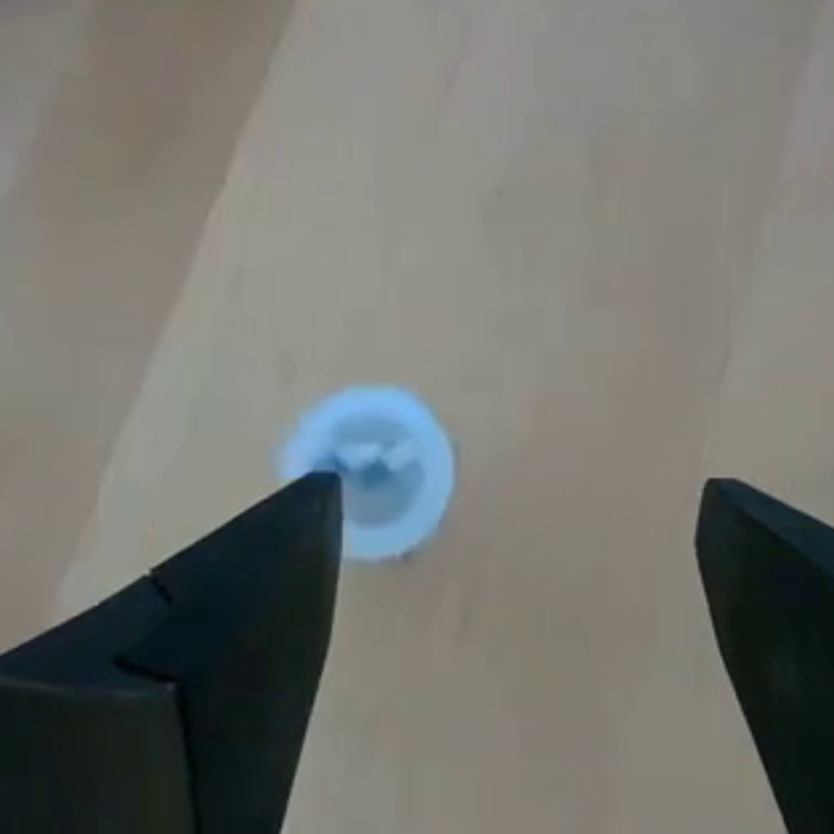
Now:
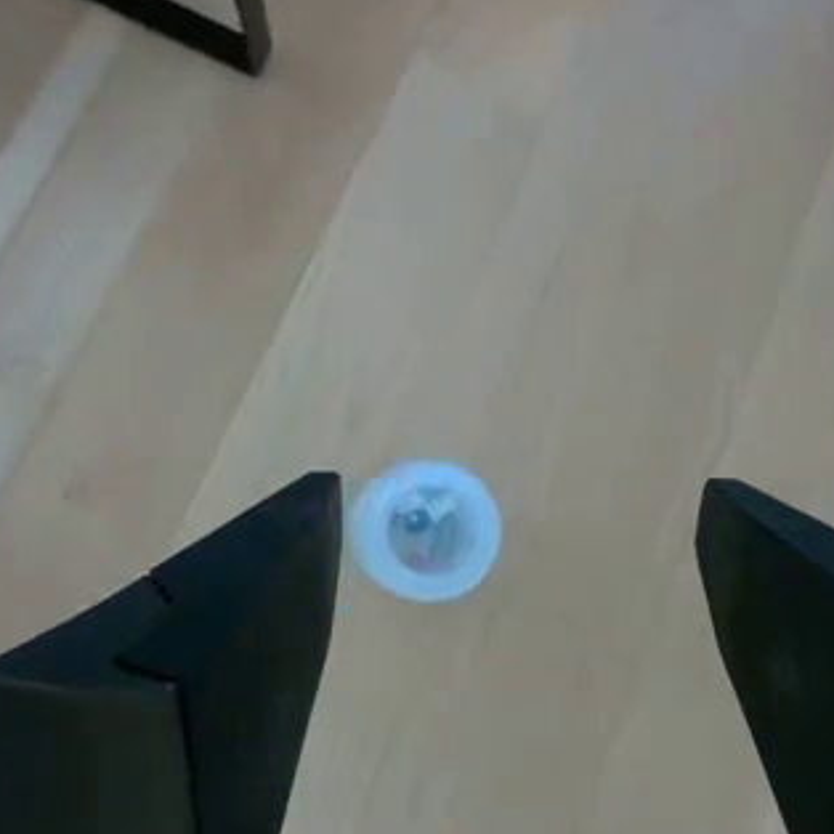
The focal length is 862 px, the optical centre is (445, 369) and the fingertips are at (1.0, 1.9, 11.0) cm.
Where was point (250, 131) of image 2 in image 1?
[137, 45]
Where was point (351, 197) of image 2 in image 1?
[262, 111]
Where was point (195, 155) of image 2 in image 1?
[72, 77]
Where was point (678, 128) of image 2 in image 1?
[639, 1]
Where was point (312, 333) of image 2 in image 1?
[227, 273]
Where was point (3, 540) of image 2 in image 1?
out of view
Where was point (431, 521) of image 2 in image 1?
[389, 472]
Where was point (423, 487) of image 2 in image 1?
[364, 419]
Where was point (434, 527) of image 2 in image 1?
[393, 478]
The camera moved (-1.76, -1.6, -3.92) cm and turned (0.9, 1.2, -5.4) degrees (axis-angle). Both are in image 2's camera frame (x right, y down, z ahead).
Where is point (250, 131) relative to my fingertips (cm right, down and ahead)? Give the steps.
Same point in image 1: (137, 45)
Lens distortion: small
With the camera's turn undone = (137, 45) rotated by (-0.9, -1.2, 5.4) degrees = (150, 30)
Parallax in y = 30 - 131 = -101 px
Pixels from centre = 30 - 369 = -339 px
Depth = (focal length · move down - pixels from centre · move ahead) / parallax = (862 · (-1.6) - (-339) · (-3.92)) / (-101) = (-1379.2 - 1328.88) / (-101) = -2708.08 / (-101) = 26.8 cm
Right of the camera = (x - centre x) · depth / focal length = (250 - 445) · 26.8 / 862 = -6.1 cm
Down from the camera = (y - centre y) · depth / focal length = (131 - 369) · 26.8 / 862 = -7.4 cm
From the fingertips = (right, down, depth) - fingertips = (-6.1, -7.4, 26.8) - (1.0, 1.9, 11.0) = (-7.1, -9.3, 15.8) cm
Would closing now pinch that exact spot? no
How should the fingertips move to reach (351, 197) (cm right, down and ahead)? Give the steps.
Same point in image 1: (262, 111)
Lens distortion: small
With the camera's turn undone = (262, 111) rotated by (-0.9, -1.2, 5.4) degrees = (268, 108)
Parallax in y = 108 - 197 = -89 px
Pixels from centre = 108 - 369 = -261 px
Depth = (focal length · move down - pixels from centre · move ahead) / parallax = (862 · (-1.6) - (-261) · (-3.92)) / (-89) = (-1379.2 - 1023.12) / (-89) = -2402.32 / (-89) = 27.0 cm
Right of the camera = (x - centre x) · depth / focal length = (351 - 445) · 27.0 / 862 = -2.9 cm
Down from the camera = (y - centre y) · depth / focal length = (197 - 369) · 27.0 / 862 = -5.4 cm
From the fingertips = (right, down, depth) - fingertips = (-2.9, -5.4, 27.0) - (1.0, 1.9, 11.0) = (-3.9, -7.3, 16.0) cm
Would closing now pinch that exact spot? no
